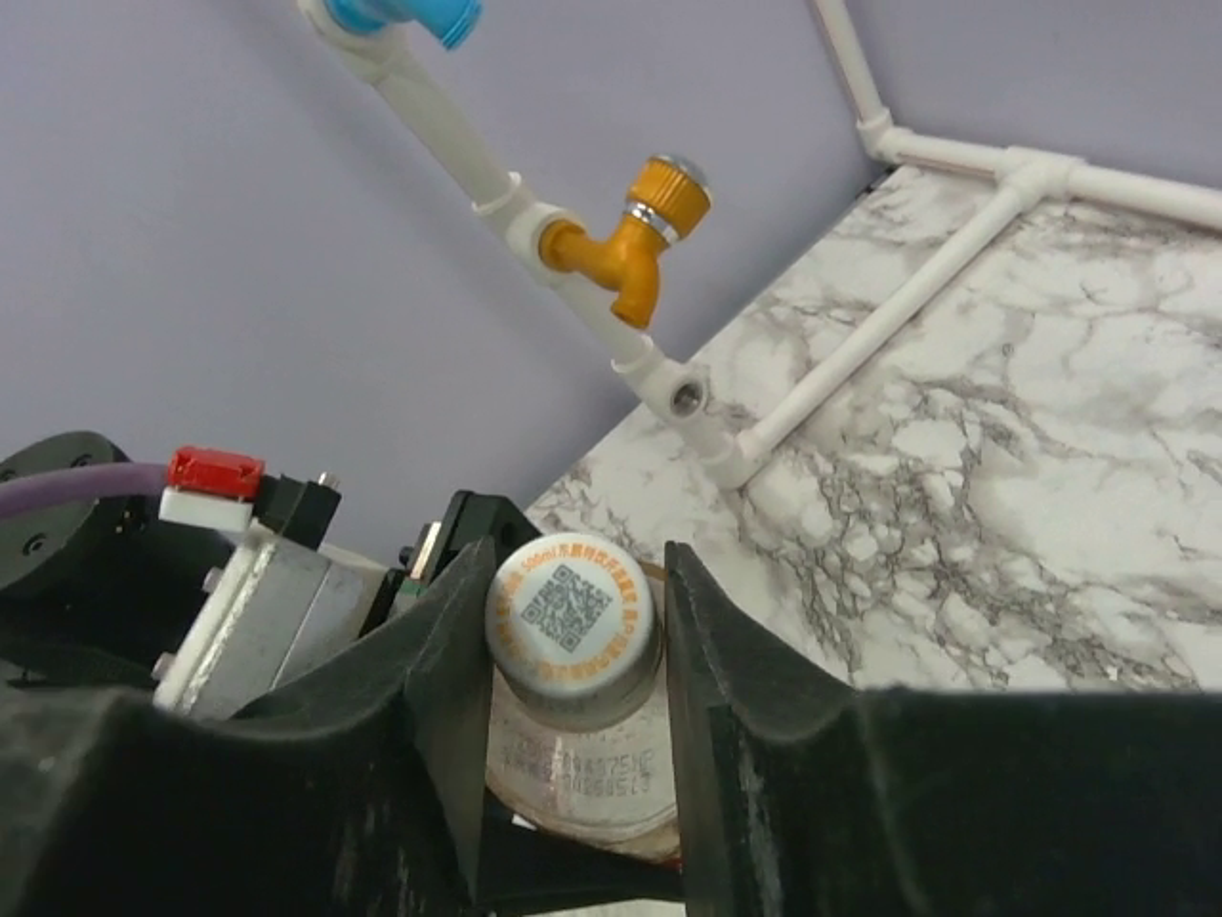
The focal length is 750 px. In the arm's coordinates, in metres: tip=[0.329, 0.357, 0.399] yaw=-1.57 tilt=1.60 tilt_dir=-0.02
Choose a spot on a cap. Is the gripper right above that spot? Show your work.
Cap: at (569, 619)
Where the gripper would land: (972, 913)
Gap right in the image ≈ 0.007 m (measured in the arm's xy plane; from this camera angle, the point appears left of the landing spot)
Gap up in the image ≈ -0.023 m (measured in the arm's xy plane; from this camera angle, the point appears above the landing spot)
Image right, in the arm's axes = (cos(yaw), sin(yaw)) = (cos(-1.57), sin(-1.57)) = (0.001, -1.000)
Image up, in the arm's axes = (-sin(yaw), cos(yaw)) = (1.000, 0.001)
Move = gap right × image right + gap up × image up = 0.007 × (0.001, -1.000) + (-0.023) × (1.000, 0.001) = (-0.023, -0.007) m
Goal = tip + move = (0.329, 0.357) + (-0.023, -0.007) = (0.306, 0.350) m
Distance to move = √((-0.023)² + (-0.007)²) = 0.024 m
Lined up (within 0.02 m)? 0.024 ≥ 0.02, so no
